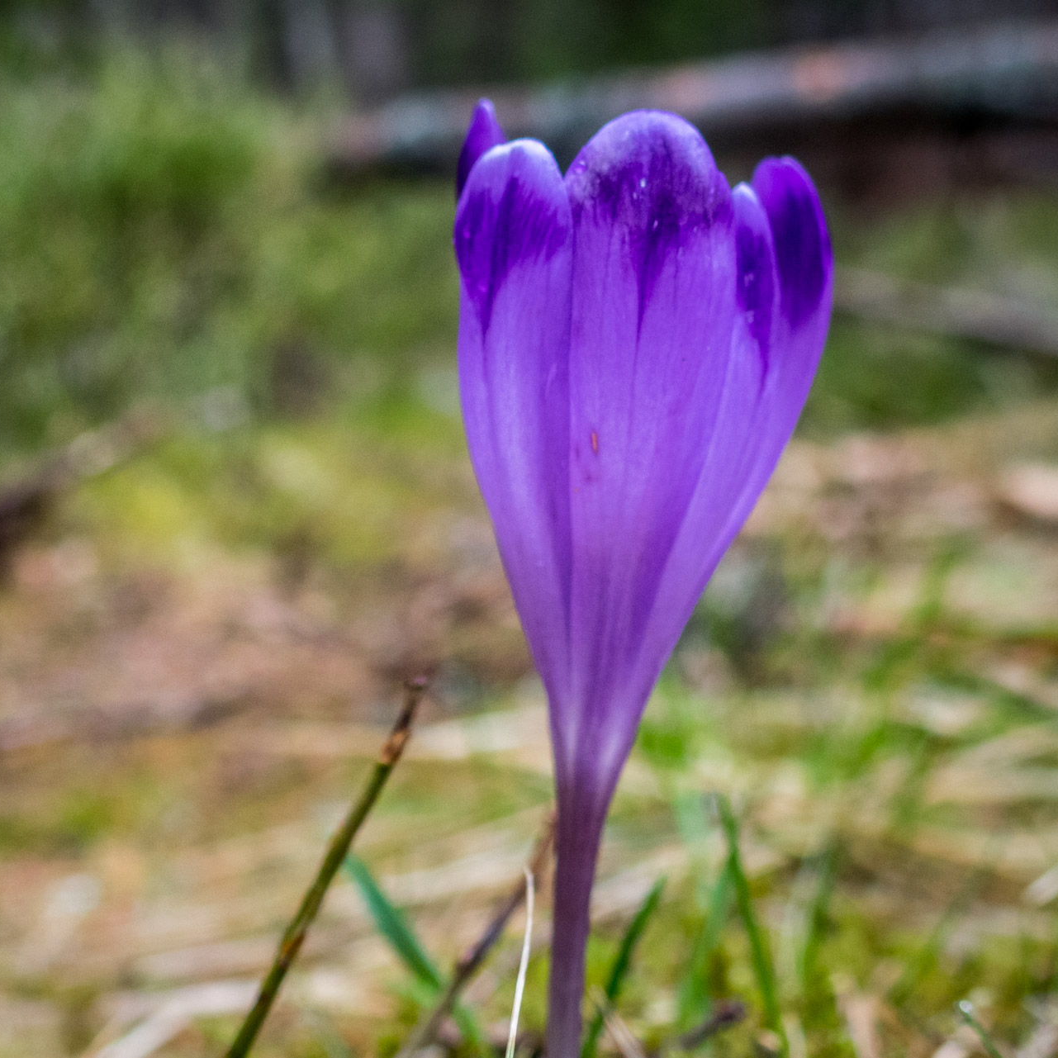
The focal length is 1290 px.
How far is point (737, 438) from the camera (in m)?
0.08
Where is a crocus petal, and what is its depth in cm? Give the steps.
Position in the image: (637, 401)
Opposite edges: (599, 782), (666, 116)
Span in pixels = sqrt((666 - 599)**2 + (782 - 116)**2) = 669 px
True span ~ 4.2 cm
Distance = focal length * true span / span in pixels = 1290 * 4.2 / 669 = 8.1 cm
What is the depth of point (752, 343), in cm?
8.3
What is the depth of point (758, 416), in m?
0.09
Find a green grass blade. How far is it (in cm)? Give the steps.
Position in the image: (751, 920)
Opposite edges: (723, 797), (783, 1047)
Span in pixels = sqrt((783 - 723)**2 + (1047 - 797)**2) = 257 px
True span ~ 2.1 cm
Distance = focal length * true span / span in pixels = 1290 * 2.1 / 257 = 10.5 cm
